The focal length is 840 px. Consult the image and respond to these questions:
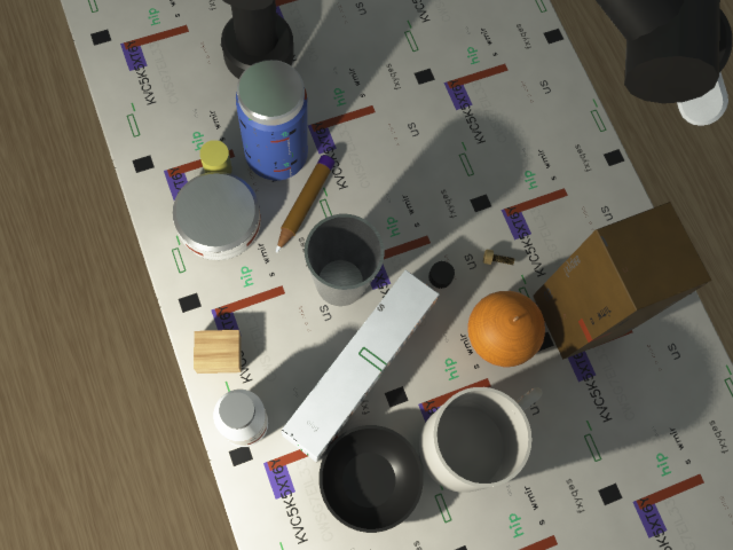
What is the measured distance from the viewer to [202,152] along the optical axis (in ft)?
2.741

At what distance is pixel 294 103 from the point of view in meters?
0.749

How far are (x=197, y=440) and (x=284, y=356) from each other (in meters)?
0.837

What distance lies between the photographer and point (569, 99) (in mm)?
925

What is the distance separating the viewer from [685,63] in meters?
0.525

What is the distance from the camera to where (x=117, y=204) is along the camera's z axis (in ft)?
5.623

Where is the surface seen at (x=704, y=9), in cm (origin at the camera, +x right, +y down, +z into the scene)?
(21.5, -16.9, 53.2)

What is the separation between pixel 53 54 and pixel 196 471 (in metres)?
0.945

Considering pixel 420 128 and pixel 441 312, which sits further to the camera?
pixel 420 128

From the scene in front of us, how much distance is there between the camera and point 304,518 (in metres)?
0.778

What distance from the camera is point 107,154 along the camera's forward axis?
1.745 meters

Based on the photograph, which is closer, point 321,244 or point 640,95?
point 640,95

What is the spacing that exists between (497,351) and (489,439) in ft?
0.300

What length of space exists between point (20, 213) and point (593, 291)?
52.67 inches

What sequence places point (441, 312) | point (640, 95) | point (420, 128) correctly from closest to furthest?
point (640, 95) → point (441, 312) → point (420, 128)

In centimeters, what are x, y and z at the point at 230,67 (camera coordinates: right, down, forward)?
(-14.4, -22.1, 88.9)

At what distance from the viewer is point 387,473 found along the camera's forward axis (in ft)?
2.595

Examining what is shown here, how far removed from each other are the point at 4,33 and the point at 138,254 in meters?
0.593

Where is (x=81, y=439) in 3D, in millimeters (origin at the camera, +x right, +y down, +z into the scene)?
(-536, 309, 1575)

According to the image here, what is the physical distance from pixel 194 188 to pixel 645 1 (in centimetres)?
46.9

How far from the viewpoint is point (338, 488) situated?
78.1 cm

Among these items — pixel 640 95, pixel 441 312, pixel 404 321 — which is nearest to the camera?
pixel 640 95

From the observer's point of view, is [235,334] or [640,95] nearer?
[640,95]
